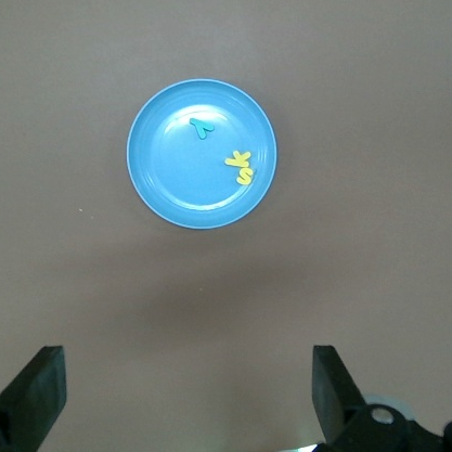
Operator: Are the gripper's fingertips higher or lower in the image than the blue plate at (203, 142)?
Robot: Lower
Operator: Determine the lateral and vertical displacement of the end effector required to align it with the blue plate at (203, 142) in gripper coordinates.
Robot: Left: 0.9 cm, up: 9.9 cm
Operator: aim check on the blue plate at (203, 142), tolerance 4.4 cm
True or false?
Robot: False
